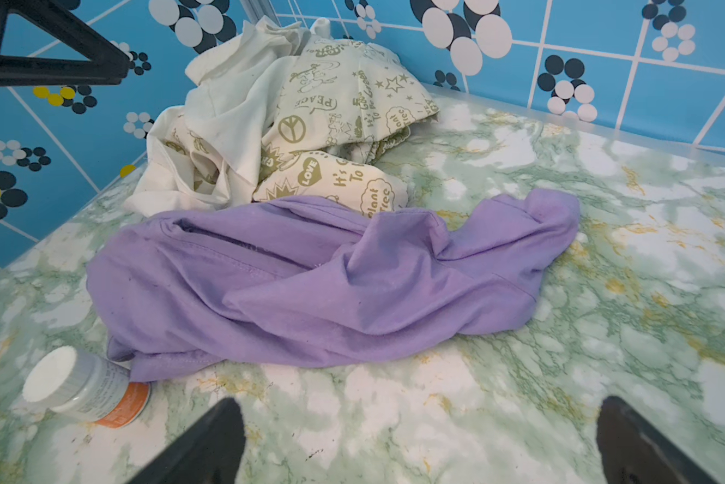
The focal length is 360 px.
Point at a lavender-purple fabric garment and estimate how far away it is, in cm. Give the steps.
Location: (285, 281)
Edges: (92, 299), (550, 262)
Span in pixels = √((550 − 92)² + (299 − 262)²) = 459 px
Physical span ≈ 44.3 cm
Depth = focal length × physical span ÷ span in pixels = 360 × 44.3 ÷ 459 = 34.7 cm
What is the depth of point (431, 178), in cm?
45.3
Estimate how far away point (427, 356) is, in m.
0.325
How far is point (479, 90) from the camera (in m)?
0.565
